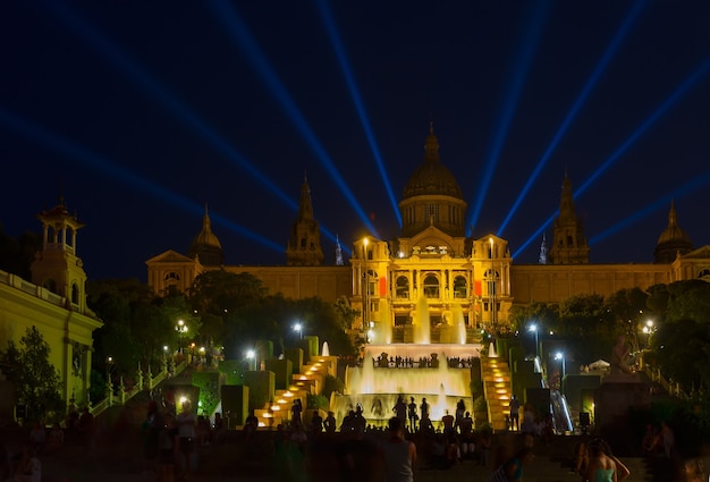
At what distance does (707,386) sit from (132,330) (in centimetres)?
3168

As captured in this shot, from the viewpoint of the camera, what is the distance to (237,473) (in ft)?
95.1

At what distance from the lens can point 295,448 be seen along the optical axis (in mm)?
29250

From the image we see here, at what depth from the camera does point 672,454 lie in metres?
30.1

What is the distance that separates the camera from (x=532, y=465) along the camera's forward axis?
2998 centimetres

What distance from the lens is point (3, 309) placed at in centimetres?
4944

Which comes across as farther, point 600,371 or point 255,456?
point 600,371

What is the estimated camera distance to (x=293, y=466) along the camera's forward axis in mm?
28531

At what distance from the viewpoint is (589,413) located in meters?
43.5

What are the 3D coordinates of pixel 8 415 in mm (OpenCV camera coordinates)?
(-9931, 5006, 36719)

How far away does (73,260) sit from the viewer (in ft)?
202

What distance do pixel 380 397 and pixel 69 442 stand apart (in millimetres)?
27845

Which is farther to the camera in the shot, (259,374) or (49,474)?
(259,374)

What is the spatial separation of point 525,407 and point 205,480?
1293cm

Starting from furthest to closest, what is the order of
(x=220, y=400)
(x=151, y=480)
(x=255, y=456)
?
(x=220, y=400)
(x=255, y=456)
(x=151, y=480)

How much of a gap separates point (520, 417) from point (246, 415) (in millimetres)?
10513

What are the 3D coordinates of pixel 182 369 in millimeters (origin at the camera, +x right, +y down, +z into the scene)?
(-9231, 6840, 68375)

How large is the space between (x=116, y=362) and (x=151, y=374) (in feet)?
11.0

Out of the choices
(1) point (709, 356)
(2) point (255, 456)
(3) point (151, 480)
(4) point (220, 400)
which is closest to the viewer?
(3) point (151, 480)

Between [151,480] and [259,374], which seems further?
[259,374]

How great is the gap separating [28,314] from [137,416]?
2206 cm

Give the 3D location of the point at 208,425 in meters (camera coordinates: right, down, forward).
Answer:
(-3.87, 4.87, 33.72)

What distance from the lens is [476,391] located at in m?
61.4
